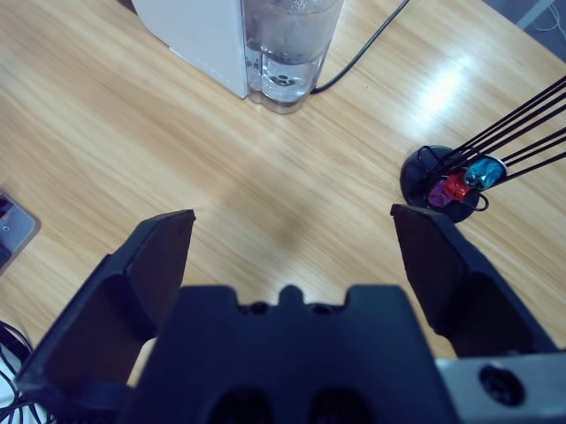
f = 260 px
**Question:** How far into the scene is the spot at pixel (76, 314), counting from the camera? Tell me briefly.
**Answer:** 2.4 in or so.

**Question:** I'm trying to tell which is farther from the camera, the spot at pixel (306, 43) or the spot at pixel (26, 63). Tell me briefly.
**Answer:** the spot at pixel (26, 63)

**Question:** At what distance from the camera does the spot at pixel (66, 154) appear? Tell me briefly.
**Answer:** The depth is 12.4 in.

